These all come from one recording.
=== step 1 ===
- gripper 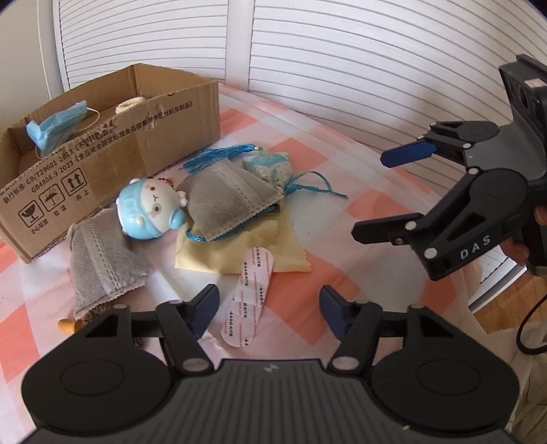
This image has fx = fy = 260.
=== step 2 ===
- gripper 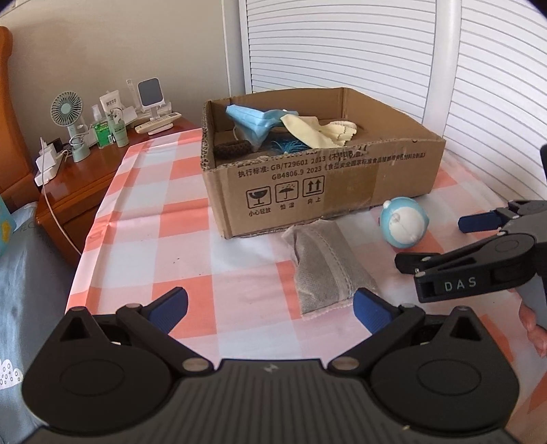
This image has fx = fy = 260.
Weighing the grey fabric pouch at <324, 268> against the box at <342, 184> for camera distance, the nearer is the grey fabric pouch.
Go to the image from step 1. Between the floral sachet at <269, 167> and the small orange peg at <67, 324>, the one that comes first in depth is the small orange peg.
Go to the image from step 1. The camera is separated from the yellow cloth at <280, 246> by 7.4 in.
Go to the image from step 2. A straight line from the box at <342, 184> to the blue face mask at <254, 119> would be 6.1 in long.
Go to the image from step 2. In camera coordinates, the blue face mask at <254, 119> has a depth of 12.0 in.
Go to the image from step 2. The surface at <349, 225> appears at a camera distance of 9.6 in.
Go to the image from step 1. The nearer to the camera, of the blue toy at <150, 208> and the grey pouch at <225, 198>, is the blue toy.
